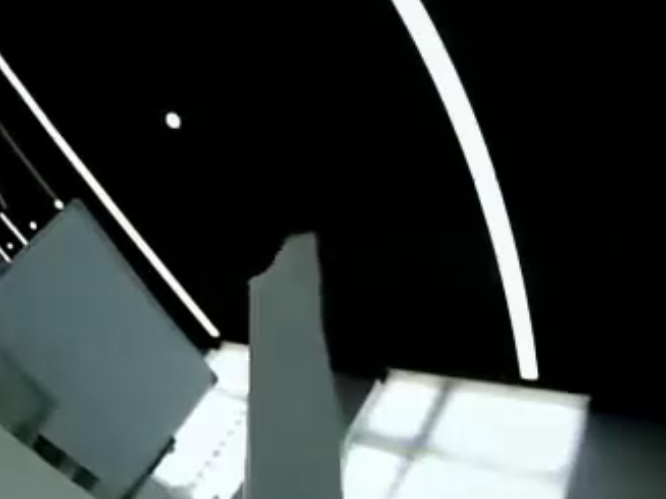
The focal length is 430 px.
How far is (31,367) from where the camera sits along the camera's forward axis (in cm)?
98.7

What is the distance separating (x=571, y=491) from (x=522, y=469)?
38.6 centimetres

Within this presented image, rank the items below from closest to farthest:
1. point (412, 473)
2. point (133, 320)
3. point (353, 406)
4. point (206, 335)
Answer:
point (133, 320)
point (412, 473)
point (353, 406)
point (206, 335)

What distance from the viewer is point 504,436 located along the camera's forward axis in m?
2.573

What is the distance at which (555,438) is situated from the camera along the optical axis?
2.382 metres

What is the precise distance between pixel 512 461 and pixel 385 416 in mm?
1095

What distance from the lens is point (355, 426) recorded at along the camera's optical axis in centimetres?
316.3

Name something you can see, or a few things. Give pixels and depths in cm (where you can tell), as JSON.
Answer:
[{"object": "raised sheet", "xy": [290, 491]}, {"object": "large white board", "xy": [92, 349], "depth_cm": 116.1}]

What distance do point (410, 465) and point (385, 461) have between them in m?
0.198

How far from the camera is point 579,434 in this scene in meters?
2.325

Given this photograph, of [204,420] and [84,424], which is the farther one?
[204,420]

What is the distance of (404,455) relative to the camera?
278.3 centimetres

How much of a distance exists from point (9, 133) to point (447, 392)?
554.2cm

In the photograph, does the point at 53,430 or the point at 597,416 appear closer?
the point at 53,430

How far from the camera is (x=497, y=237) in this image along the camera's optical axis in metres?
2.009

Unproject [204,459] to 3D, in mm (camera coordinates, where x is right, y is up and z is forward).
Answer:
(-1136, -1903, 3457)

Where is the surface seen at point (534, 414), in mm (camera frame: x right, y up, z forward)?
(1460, -1052, 2614)

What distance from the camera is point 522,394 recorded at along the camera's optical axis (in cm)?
279.8
